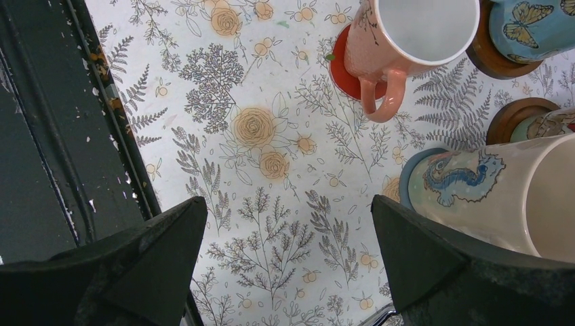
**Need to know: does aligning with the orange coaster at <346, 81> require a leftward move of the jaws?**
Nope

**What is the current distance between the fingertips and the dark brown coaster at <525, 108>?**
337 mm

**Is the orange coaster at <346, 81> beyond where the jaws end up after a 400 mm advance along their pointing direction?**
Nope

